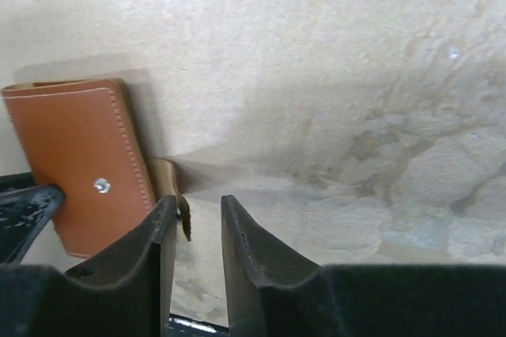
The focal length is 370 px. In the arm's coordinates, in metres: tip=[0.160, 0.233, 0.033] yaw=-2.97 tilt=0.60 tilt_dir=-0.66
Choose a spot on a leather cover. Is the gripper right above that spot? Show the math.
Leather cover: pixel (70, 116)
Where the gripper would land: (222, 174)
Error right in the image ≈ -0.069 m
Error up in the image ≈ 0.025 m
Image right, in the arm's axes = (cos(yaw), sin(yaw)) = (cos(-2.97), sin(-2.97)) = (-0.985, -0.171)
Image up, in the arm's axes = (-sin(yaw), cos(yaw)) = (0.171, -0.985)
Move = error right × image right + error up × image up = -0.069 × (-0.985, -0.171) + 0.025 × (0.171, -0.985) = (0.072, -0.013) m
Target = tip + move = (0.160, 0.233) + (0.072, -0.013) = (0.232, 0.220) m
Length of the move = √(0.072² + (-0.013)²) = 0.073 m
Lined up (within 0.02 m)? 0.073 ≥ 0.02, so no
